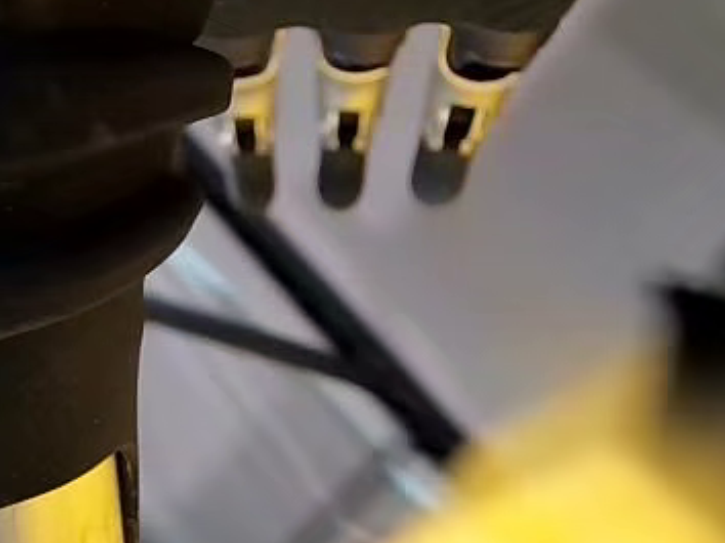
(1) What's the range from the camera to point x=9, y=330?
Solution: It's roughly 5.5 cm from the lens.
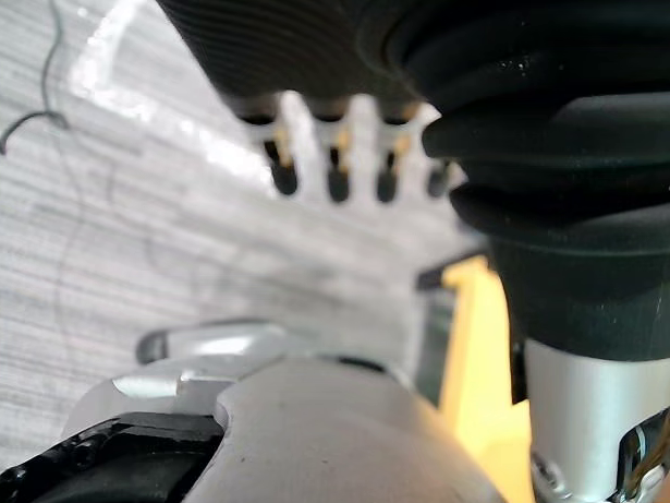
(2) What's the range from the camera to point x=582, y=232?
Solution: It's roughly 5.2 cm from the lens.
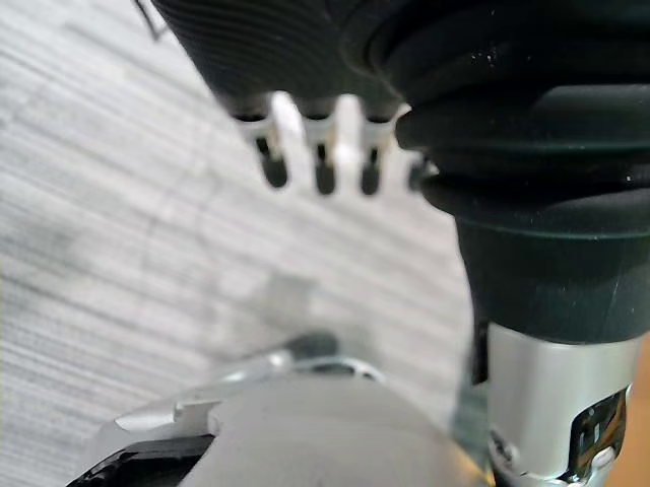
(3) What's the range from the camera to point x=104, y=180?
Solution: It's roughly 49.1 cm from the lens.
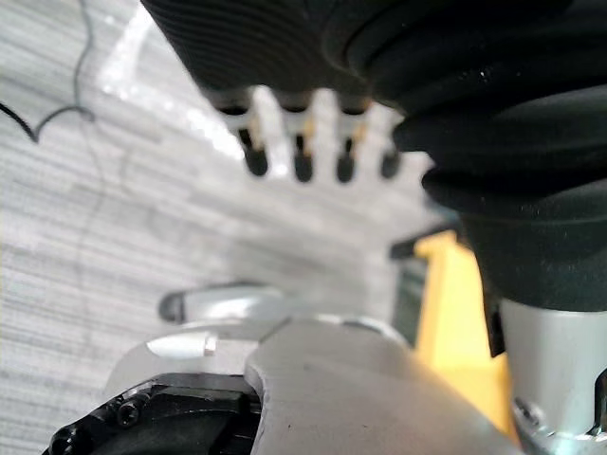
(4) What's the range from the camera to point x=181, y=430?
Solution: It's roughly 9.1 cm from the lens.
